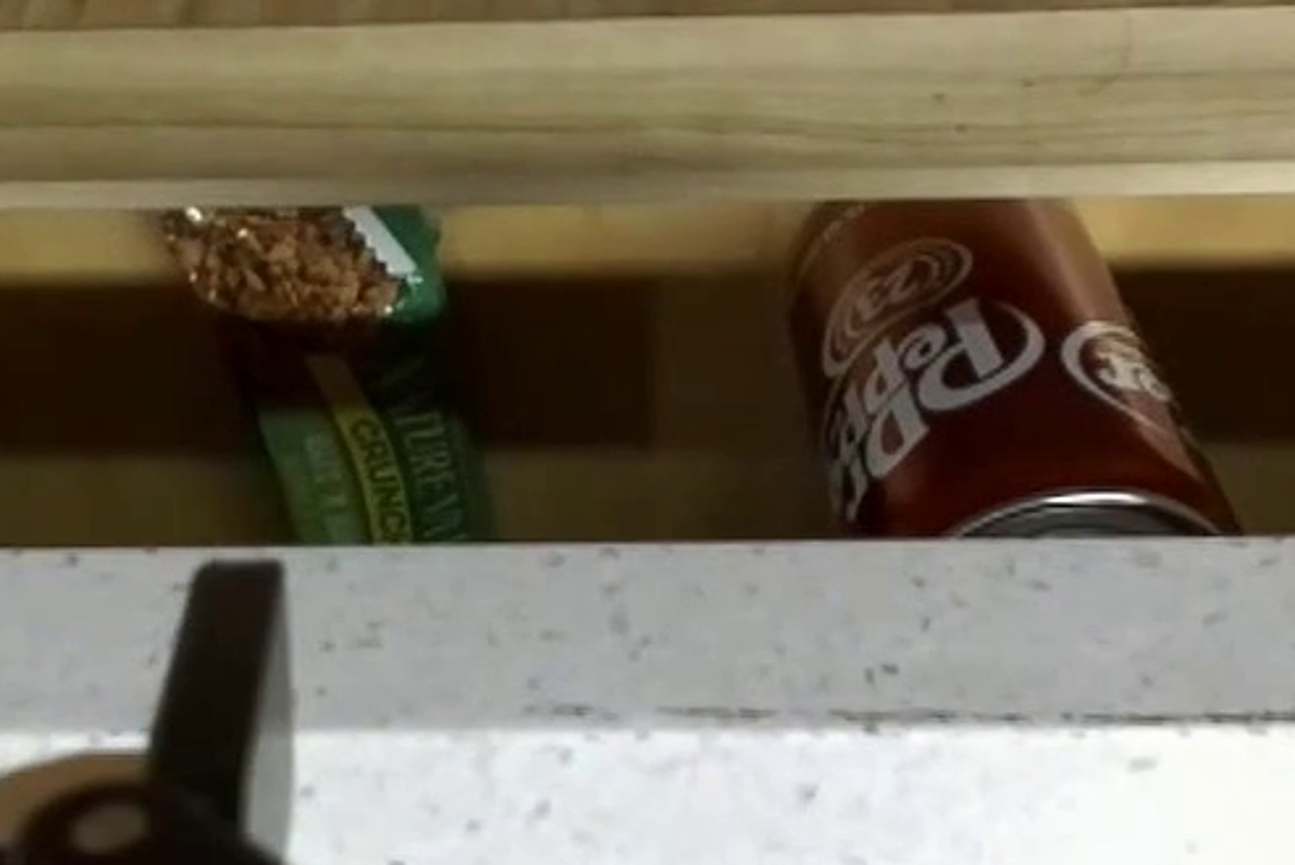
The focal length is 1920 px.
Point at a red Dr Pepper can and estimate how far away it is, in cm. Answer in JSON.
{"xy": [1004, 429], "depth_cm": 27.9}
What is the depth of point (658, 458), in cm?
37.9
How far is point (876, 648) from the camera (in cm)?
23.5
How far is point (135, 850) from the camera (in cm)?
10.9
